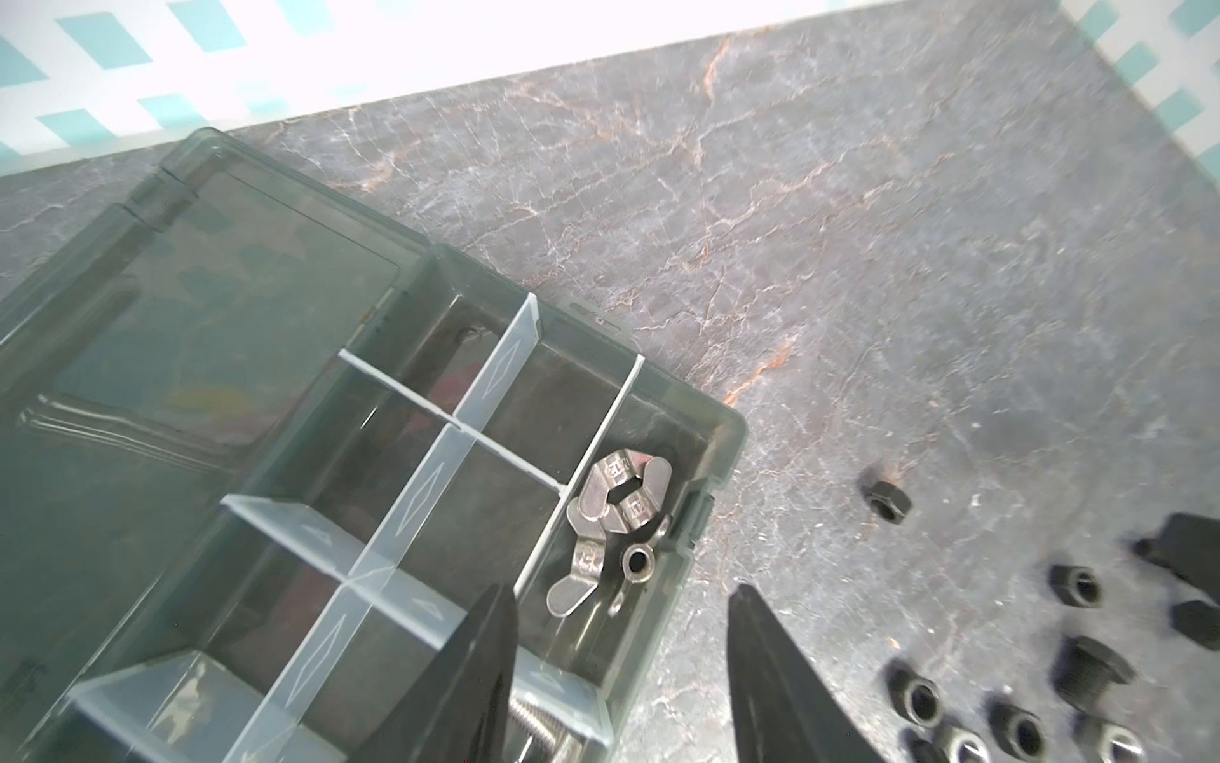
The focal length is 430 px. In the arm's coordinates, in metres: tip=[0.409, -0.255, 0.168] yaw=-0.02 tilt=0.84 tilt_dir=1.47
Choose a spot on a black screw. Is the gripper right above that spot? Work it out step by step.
Black screw: at (1095, 666)
Going straight down, the gripper lands at: (591, 575)
Error right in the picture ~ 0.273 m
Error up in the picture ~ -0.047 m
Picture right, in the arm's axes = (cos(yaw), sin(yaw)) = (cos(-0.02), sin(-0.02)) = (1.000, -0.020)
Picture up, in the arm's axes = (-sin(yaw), cos(yaw)) = (0.020, 1.000)
Move = error right * picture right + error up * picture up = 0.273 * (1.000, -0.020) + (-0.047) * (0.020, 1.000) = (0.272, -0.052) m
Target = tip + move = (0.409, -0.255) + (0.272, -0.052) = (0.681, -0.307) m
Distance to move = sqrt(0.272**2 + (-0.052)**2) = 0.277 m
Lined up (within 0.02 m)? 0.277 >= 0.02, so no
